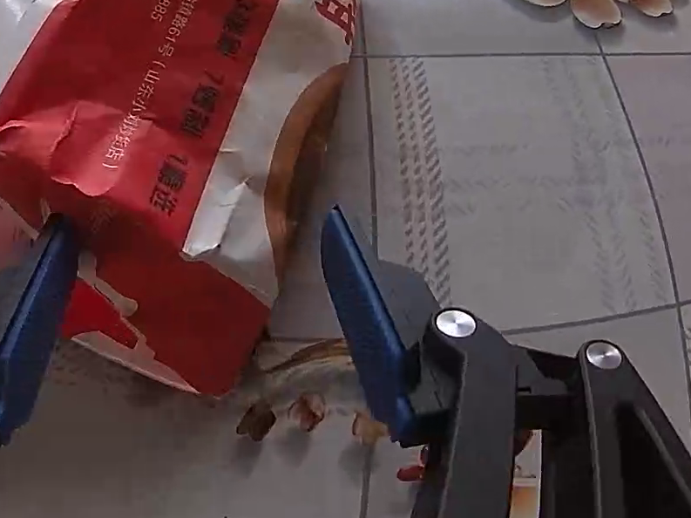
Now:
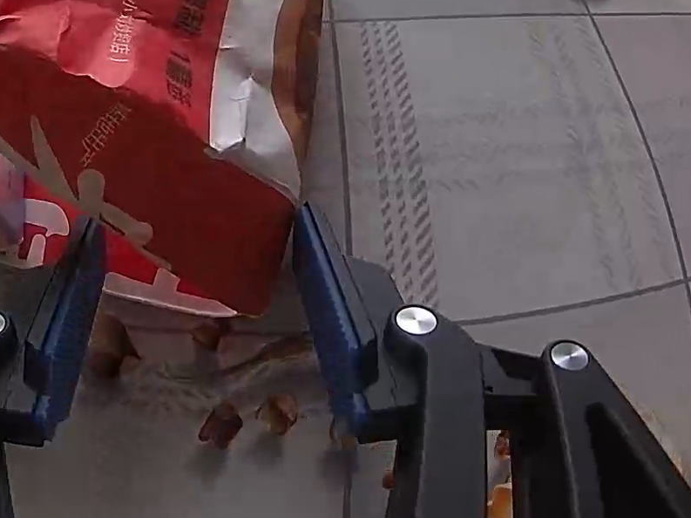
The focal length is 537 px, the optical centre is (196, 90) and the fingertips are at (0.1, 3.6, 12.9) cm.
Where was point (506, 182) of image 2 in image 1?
[517, 210]
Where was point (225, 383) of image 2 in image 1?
[264, 382]
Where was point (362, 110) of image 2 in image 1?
[391, 141]
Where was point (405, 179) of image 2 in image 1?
[427, 205]
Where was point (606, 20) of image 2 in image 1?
[617, 60]
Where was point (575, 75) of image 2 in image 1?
[586, 112]
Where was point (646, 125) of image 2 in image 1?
[649, 160]
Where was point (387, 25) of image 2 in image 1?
[414, 62]
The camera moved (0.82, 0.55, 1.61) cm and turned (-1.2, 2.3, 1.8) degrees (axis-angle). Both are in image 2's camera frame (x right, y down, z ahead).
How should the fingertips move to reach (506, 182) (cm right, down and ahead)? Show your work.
In image 1: (517, 210)
Lens distortion: too large to triangulate
Estimated depth ≈ 13.7 cm
Right of the camera ≈ 9.1 cm
Down from the camera ≈ 2.7 cm
Offset = (right, down, depth) - fingertips = (9.1, 2.7, 13.7) - (0.1, 3.6, 12.9) = (9.0, -0.9, 0.8) cm
Between the fingers? no
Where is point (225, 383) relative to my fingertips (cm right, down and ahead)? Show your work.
In image 1: (264, 382)
Lens distortion: too large to triangulate
Estimated depth ≈ 12.0 cm
Right of the camera ≈ 0.7 cm
Down from the camera ≈ 7.3 cm
Offset = (right, down, depth) - fingertips = (0.7, 7.3, 12.0) - (0.1, 3.6, 12.9) = (0.6, 3.7, -0.9) cm
Between the fingers? no
